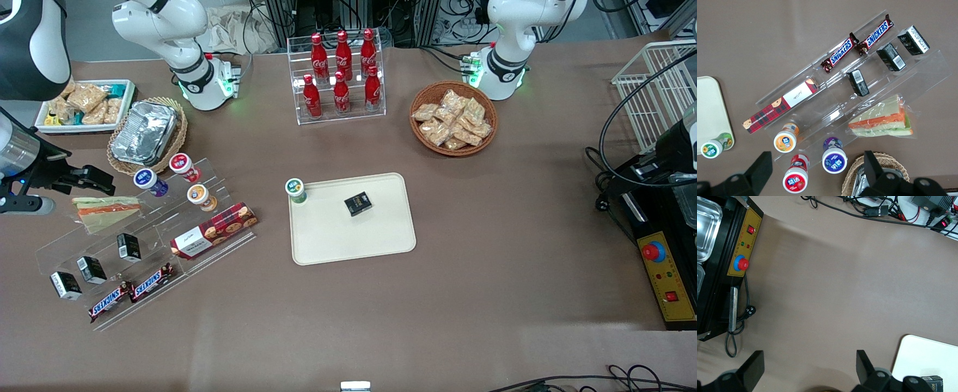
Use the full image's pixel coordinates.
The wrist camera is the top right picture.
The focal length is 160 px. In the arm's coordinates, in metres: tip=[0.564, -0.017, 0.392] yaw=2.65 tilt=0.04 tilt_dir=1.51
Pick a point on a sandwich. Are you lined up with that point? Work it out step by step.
Sandwich: at (883, 120)
Going straight down, the gripper lands at: (825, 95)
Gap right in the image ~ 0.128 m
Gap up in the image ~ -0.027 m
Image right, in the arm's axes = (cos(yaw), sin(yaw)) = (cos(2.65), sin(2.65)) = (-0.882, 0.472)
Image up, in the arm's axes = (-sin(yaw), cos(yaw)) = (-0.472, -0.882)
Move = gap right * image right + gap up * image up = 0.128 * (-0.882, 0.472) + (-0.027) * (-0.472, -0.882) = (-0.100, 0.084) m
Target = tip + move = (0.564, -0.017) + (-0.100, 0.084) = (0.464, 0.067) m
Distance to move = sqrt((-0.100)**2 + 0.084**2) = 0.131 m
Lined up (within 0.02 m)? 0.131 >= 0.02, so no
